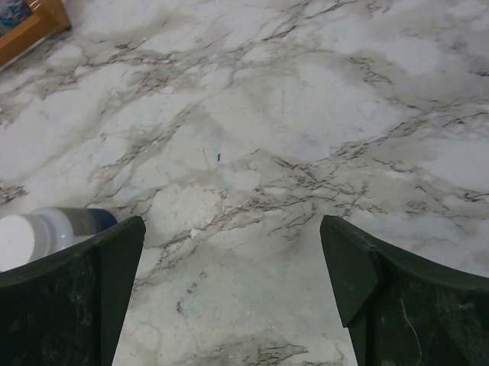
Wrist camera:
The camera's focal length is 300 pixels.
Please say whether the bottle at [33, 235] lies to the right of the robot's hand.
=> Nope
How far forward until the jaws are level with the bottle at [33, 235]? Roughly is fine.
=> 2 centimeters in the pointing direction.
